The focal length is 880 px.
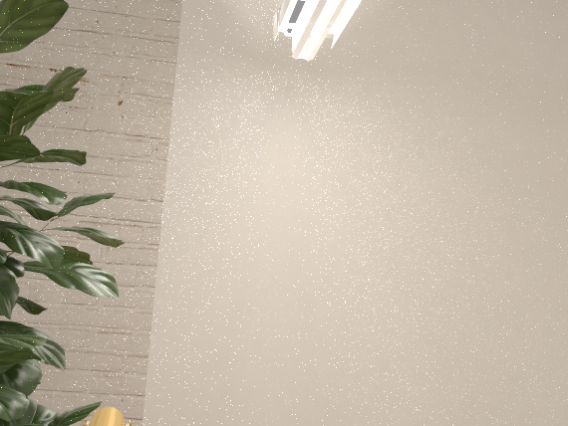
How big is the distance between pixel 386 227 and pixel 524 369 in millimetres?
753

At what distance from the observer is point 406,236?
10.8 feet

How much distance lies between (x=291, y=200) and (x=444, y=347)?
792 mm

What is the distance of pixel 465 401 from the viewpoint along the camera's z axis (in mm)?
3246

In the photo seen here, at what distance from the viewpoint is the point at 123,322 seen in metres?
3.11

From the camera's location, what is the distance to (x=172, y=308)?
3.14 metres

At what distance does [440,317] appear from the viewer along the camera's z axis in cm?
327

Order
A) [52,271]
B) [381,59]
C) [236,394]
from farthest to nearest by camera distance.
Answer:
[381,59]
[236,394]
[52,271]

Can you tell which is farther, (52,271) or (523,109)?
(523,109)

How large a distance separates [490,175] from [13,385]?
2.72 m

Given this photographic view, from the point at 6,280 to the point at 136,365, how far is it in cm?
220

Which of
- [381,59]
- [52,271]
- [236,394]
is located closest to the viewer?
[52,271]

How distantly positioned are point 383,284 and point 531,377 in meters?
0.67

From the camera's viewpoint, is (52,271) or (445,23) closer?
(52,271)

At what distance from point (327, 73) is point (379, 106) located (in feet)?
0.77

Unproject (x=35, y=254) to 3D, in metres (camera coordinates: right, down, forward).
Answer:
(-0.24, 0.04, 0.88)

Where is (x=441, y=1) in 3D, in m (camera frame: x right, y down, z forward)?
(0.62, -0.82, 3.43)

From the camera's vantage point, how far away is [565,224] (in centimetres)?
339

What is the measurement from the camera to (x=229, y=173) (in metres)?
3.23

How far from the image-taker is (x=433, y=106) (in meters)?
3.37

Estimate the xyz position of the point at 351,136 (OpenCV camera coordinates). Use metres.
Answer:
(0.25, -0.29, 3.31)

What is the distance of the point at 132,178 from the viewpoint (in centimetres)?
318
